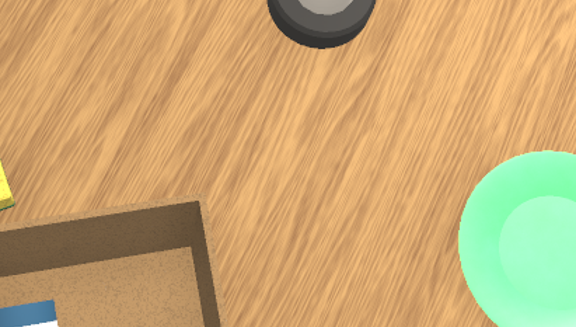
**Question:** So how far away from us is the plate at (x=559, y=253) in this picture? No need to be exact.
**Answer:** about 99 cm

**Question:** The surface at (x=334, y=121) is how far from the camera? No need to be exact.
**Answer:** about 100 cm

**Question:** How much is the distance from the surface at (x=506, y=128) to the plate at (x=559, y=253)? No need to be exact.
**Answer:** about 12 cm

